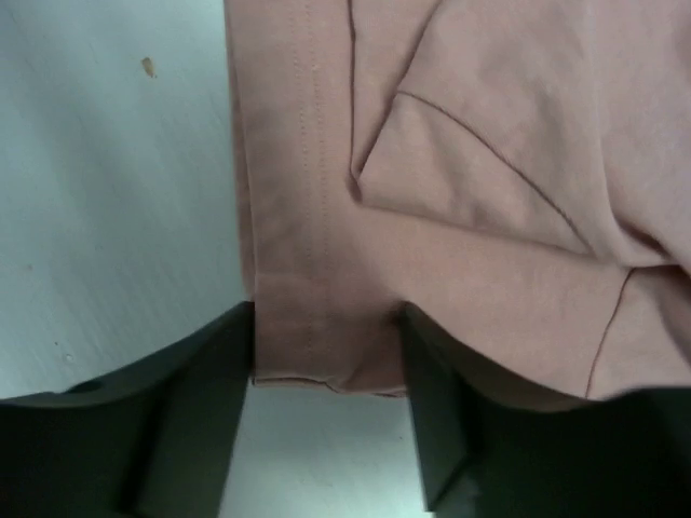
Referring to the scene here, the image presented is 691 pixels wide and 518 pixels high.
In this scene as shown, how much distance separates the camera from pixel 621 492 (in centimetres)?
3.7

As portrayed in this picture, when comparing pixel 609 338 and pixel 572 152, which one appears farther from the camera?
pixel 609 338

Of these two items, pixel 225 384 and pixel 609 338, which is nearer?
pixel 225 384

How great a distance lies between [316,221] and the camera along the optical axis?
13.8 centimetres

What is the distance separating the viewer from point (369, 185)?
137 millimetres

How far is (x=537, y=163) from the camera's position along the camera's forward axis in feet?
0.446

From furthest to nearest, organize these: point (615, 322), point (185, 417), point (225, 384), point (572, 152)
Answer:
point (615, 322) > point (572, 152) > point (225, 384) > point (185, 417)

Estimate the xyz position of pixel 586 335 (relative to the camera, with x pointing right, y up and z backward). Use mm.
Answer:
(89, -26, -155)

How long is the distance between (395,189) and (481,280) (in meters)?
0.045

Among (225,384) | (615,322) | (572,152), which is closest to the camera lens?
(225,384)

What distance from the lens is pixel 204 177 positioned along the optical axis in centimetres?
14.2

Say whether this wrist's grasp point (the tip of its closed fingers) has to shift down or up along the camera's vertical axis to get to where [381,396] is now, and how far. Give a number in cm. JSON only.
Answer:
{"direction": "down", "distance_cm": 3.1}

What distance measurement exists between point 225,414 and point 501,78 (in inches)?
5.17

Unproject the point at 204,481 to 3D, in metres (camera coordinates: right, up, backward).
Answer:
(-0.032, -0.049, -0.096)

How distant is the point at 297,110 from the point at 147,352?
0.098 m

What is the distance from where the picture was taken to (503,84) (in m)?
0.135

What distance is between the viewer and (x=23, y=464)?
0.153ft

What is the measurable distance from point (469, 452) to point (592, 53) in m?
0.136

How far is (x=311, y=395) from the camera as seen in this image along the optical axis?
0.153 m

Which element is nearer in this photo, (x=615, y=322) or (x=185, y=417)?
(x=185, y=417)

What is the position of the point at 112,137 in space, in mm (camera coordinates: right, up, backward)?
(-77, 42, -138)

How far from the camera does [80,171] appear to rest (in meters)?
0.139

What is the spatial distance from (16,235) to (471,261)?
0.508 feet

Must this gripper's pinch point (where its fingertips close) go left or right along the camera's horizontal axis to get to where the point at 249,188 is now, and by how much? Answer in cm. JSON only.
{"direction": "left", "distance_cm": 2.5}

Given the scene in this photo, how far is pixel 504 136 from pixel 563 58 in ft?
0.102

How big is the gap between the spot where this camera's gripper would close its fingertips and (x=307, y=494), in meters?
0.071

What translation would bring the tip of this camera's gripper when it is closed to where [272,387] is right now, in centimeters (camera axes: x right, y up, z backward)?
(-2.0, -2.7, -0.2)
